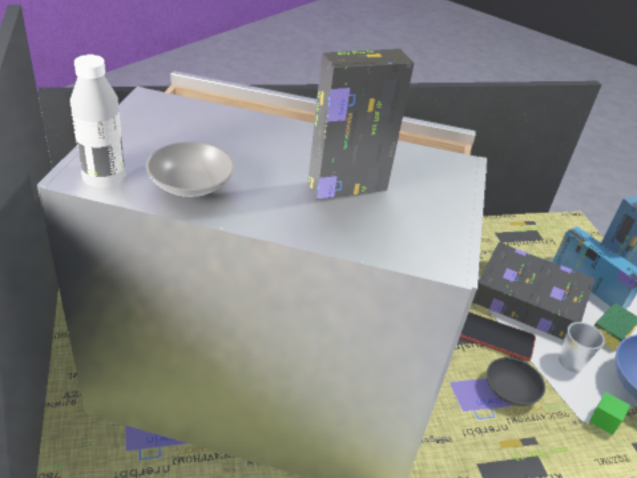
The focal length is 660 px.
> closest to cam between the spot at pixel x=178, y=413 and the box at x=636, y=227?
spot at pixel x=178, y=413
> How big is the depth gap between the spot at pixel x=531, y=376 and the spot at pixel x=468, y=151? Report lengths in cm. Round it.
20
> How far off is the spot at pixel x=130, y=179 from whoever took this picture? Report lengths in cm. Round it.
80
